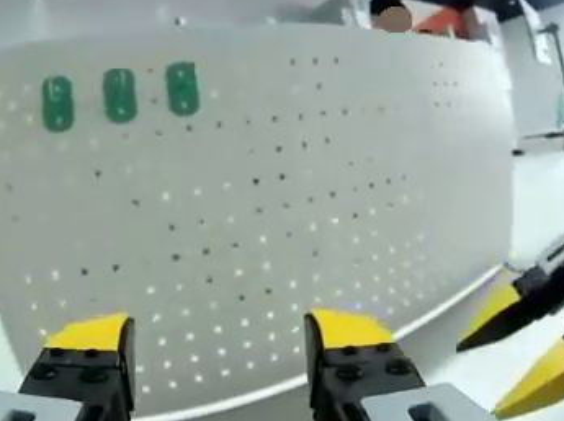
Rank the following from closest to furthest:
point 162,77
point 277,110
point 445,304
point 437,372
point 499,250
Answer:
point 162,77 → point 277,110 → point 437,372 → point 445,304 → point 499,250

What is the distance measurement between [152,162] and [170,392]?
8.68 inches

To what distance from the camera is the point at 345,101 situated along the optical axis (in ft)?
1.077

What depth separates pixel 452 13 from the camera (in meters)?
3.809

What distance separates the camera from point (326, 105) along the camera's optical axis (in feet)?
1.045

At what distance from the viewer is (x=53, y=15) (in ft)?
6.515

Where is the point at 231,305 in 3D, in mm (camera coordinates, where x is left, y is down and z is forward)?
(43, 87, 304)

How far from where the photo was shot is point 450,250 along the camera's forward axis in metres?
0.436

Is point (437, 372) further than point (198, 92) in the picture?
Yes

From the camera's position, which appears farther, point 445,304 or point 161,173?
point 445,304

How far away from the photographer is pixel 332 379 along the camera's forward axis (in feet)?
0.252

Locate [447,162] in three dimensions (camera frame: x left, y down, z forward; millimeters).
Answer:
(-215, -53, 411)

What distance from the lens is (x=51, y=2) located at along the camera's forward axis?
6.418ft

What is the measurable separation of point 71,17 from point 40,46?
8.945 ft

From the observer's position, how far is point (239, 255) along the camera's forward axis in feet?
0.984

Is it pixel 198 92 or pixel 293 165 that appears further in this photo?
pixel 293 165

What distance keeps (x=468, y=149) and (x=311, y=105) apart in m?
0.265

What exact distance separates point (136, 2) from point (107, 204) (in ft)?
9.160

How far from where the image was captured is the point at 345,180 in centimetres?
33.9

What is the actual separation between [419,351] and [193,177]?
0.328 meters

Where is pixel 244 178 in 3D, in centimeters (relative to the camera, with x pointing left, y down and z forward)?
(3.2, -2.7, 29.2)

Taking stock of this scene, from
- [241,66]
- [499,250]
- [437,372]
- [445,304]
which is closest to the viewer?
[241,66]

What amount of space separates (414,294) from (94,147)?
1.289ft
